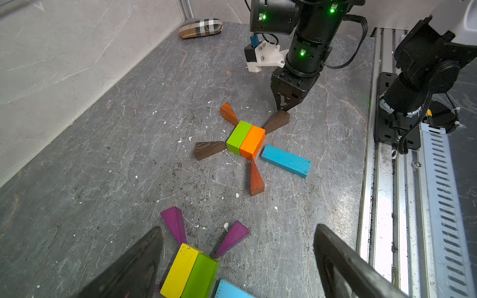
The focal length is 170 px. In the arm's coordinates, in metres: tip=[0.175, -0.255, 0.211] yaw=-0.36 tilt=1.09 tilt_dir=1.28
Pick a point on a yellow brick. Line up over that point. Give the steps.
Yellow brick: at (182, 265)
Where the gripper would land: (255, 255)
Gap right in the image ≈ -0.101 m
Gap up in the image ≈ -0.011 m
Image right, in the arm's axes = (cos(yaw), sin(yaw)) = (cos(-0.36), sin(-0.36)) = (0.936, -0.352)
Image up, in the arm's axes = (-sin(yaw), cos(yaw)) = (0.352, 0.936)
Move = gap right × image right + gap up × image up = -0.101 × (0.936, -0.352) + (-0.011) × (0.352, 0.936) = (-0.098, 0.025) m
New position = tip + move = (0.175, -0.255) + (-0.098, 0.025) = (0.077, -0.230) m
Length of the move = √((-0.098)² + 0.025²) = 0.101 m
Lined up to begin with (within 0.02 m)? 0.101 ≥ 0.02, so no
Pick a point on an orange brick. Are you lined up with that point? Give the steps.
Orange brick: at (254, 140)
Where the gripper would land: (255, 255)
Gap right in the image ≈ 0.011 m
Gap up in the image ≈ 0.180 m
Image right, in the arm's axes = (cos(yaw), sin(yaw)) = (cos(-0.36), sin(-0.36)) = (0.936, -0.352)
Image up, in the arm's axes = (-sin(yaw), cos(yaw)) = (0.352, 0.936)
Move = gap right × image right + gap up × image up = 0.011 × (0.936, -0.352) + 0.180 × (0.352, 0.936) = (0.074, 0.165) m
New position = tip + move = (0.175, -0.255) + (0.074, 0.165) = (0.249, -0.090) m
Length of the move = √(0.074² + 0.165²) = 0.181 m
Lined up (within 0.02 m)? 0.181 ≥ 0.02, so no
